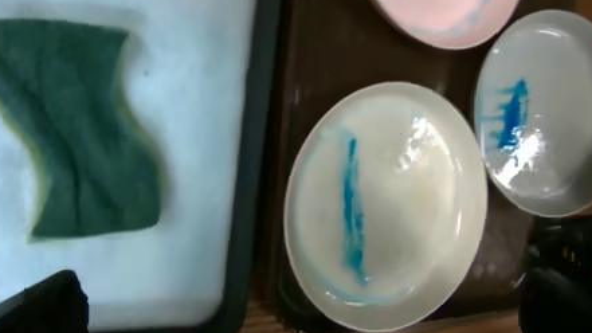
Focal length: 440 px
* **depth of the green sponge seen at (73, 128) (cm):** 23.1
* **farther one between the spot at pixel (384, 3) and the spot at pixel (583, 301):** spot at pixel (384, 3)
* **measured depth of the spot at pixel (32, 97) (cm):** 21.8
